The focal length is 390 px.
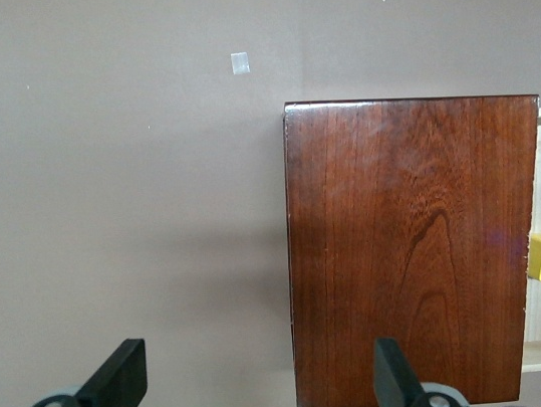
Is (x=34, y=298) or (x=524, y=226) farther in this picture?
(x=34, y=298)

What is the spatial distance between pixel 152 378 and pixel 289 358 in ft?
0.758

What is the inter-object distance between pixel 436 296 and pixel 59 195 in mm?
549

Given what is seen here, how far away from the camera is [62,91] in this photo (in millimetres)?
579

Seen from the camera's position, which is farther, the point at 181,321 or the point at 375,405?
the point at 181,321

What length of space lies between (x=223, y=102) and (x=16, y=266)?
1.367 ft

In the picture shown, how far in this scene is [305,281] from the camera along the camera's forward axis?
407 millimetres

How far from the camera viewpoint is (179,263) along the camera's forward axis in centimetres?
62.3

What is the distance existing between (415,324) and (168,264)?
38.1 centimetres

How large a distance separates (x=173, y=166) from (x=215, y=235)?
0.125 meters

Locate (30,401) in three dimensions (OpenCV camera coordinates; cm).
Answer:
(-39.6, 32.7, 65.6)

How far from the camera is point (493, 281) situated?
40.7 centimetres

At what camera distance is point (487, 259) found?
0.403 meters

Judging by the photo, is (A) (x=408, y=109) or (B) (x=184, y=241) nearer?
(A) (x=408, y=109)

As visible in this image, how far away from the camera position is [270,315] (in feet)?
2.090

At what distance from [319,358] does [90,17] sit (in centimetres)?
55.2

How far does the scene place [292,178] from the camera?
38.9cm

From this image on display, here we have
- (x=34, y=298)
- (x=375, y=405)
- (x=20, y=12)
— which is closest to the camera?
(x=375, y=405)

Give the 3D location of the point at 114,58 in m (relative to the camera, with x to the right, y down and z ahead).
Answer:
(-0.226, -0.211, 0.570)

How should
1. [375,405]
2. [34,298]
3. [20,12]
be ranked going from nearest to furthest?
[375,405] < [20,12] < [34,298]

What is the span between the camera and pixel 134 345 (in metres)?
0.145

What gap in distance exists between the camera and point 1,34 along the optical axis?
566mm

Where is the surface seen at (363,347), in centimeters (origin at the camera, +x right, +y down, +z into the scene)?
(10.2, 15.6, 42.0)
